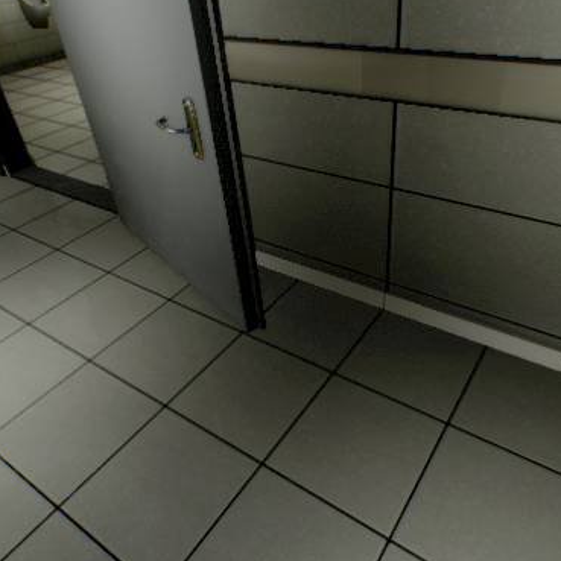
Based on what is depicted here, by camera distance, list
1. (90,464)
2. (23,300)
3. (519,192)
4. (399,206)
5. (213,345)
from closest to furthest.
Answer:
1. (519,192)
2. (90,464)
3. (399,206)
4. (213,345)
5. (23,300)

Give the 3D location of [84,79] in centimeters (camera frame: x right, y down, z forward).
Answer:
(-101, -104, 255)

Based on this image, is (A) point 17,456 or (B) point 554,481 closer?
(B) point 554,481

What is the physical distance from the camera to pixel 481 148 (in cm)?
168

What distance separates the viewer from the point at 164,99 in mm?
1889

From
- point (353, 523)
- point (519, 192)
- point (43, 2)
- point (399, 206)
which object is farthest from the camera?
point (43, 2)

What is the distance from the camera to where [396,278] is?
2241 millimetres

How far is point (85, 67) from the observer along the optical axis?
245cm

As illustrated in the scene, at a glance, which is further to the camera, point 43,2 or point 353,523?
point 43,2

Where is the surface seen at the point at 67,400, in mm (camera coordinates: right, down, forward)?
(-891, 504, 2101)

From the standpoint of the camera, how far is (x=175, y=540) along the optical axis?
158cm

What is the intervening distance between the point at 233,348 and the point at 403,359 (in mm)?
766

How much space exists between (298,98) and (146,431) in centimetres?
148

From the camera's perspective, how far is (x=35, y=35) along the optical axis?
24.1 ft

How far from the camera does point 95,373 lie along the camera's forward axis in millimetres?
2214

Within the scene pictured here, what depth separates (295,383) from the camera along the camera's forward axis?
205 cm

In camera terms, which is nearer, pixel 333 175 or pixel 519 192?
pixel 519 192

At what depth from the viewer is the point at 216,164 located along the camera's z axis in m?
1.78

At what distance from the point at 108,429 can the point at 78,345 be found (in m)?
0.57

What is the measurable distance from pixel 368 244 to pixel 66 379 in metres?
1.48

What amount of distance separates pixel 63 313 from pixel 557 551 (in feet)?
7.71

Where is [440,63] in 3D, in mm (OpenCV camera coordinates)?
(528, -717, 1568)

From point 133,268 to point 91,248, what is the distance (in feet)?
1.33
